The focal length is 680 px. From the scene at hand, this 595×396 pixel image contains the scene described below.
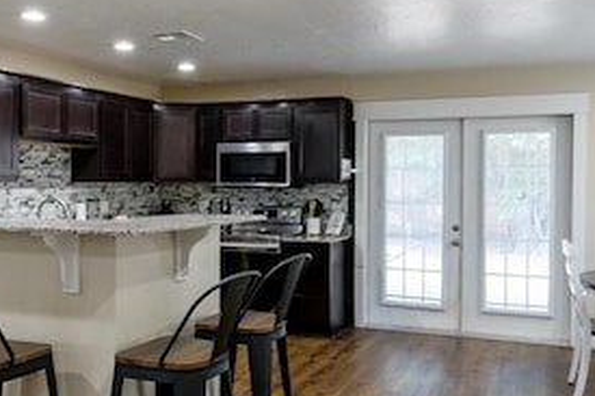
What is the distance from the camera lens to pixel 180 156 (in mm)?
6856

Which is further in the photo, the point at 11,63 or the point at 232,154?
the point at 232,154

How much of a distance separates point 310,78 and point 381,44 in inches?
67.1

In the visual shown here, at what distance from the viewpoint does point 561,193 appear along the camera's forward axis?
6.16 m

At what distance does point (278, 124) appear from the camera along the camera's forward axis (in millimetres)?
6624

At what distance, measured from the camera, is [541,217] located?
6244 mm

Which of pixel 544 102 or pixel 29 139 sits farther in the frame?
pixel 544 102

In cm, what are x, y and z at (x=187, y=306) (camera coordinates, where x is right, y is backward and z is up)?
(-53, -324, -51)

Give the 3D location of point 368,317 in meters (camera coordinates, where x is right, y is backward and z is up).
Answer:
(0.68, -6.85, -1.15)

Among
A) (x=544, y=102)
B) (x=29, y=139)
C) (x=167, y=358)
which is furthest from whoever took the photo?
(x=544, y=102)

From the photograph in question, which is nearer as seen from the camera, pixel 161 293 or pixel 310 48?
pixel 161 293

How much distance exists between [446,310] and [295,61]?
274 centimetres

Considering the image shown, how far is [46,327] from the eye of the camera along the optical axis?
9.25 feet

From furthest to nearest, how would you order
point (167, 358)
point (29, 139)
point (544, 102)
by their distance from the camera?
point (544, 102) → point (29, 139) → point (167, 358)

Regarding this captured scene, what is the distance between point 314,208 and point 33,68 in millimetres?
2932

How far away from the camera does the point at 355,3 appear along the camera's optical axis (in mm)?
3924

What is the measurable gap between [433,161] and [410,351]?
180 cm

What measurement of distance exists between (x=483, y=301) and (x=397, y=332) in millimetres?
843

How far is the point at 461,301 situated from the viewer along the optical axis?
6547mm

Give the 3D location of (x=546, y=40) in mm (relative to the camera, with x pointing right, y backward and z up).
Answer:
(1782, -4992, 1150)

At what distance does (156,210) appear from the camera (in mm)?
7313

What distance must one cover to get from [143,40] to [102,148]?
146 centimetres

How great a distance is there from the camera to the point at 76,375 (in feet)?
9.13
